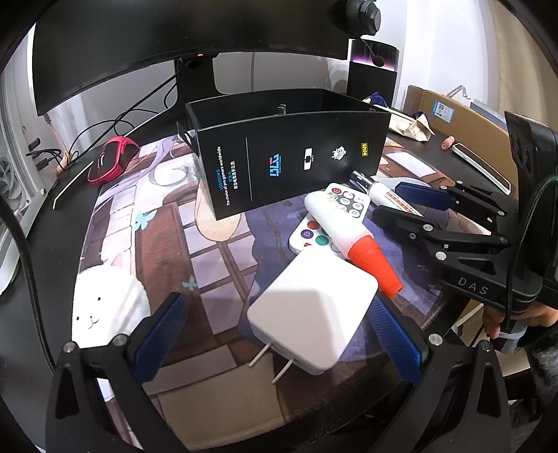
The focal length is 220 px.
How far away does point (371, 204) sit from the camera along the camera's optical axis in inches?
6.88

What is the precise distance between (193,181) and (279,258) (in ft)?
0.416

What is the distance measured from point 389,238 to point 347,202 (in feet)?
0.147

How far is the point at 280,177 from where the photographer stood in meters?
0.159

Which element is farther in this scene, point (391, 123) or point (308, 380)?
point (391, 123)

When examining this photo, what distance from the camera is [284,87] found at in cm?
51.0

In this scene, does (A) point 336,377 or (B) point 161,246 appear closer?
(A) point 336,377

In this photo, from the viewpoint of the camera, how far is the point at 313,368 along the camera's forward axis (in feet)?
0.239

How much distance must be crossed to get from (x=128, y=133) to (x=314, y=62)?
21.55 inches

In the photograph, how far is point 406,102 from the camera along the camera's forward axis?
50.7 centimetres

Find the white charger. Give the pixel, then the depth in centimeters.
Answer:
(314, 312), 8.8 centimeters

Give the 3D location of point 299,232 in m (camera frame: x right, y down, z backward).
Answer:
(0.014, 0.001, -0.144)

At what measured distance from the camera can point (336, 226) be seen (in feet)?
0.403

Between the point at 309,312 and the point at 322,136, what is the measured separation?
0.125m

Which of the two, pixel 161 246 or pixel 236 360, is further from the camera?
pixel 161 246

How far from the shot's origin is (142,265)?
0.426 ft

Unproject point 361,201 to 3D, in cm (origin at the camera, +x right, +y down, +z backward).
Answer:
(7.0, -2.5, -16.7)

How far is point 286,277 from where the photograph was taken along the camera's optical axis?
100 mm
